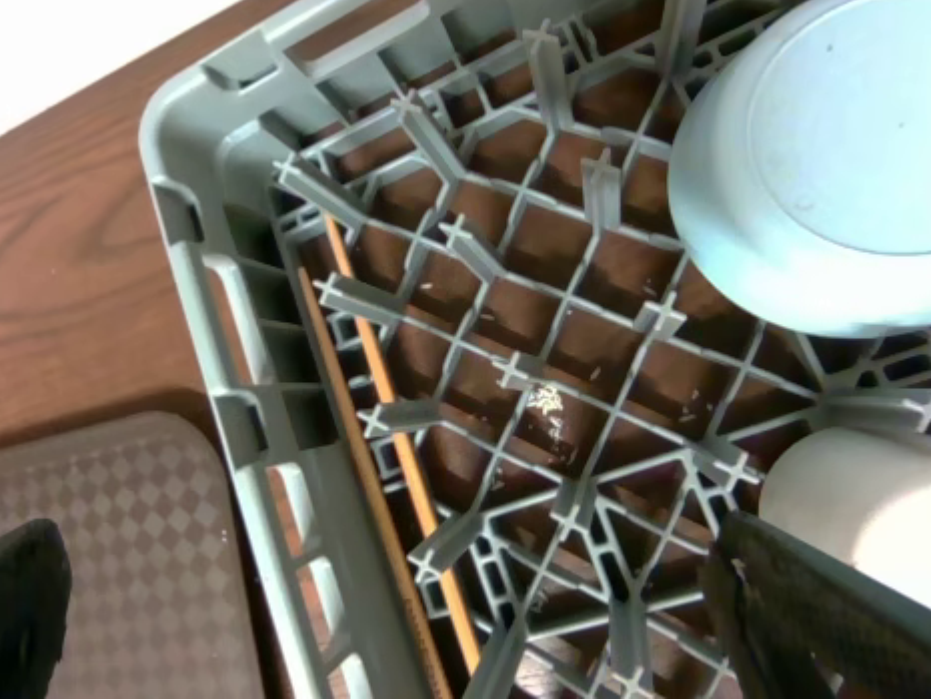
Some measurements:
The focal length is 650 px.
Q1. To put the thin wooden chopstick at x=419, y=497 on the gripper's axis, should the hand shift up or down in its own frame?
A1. Down

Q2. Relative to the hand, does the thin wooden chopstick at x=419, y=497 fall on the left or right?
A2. Right

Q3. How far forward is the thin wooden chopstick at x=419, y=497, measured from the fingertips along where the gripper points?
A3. 6.7 in

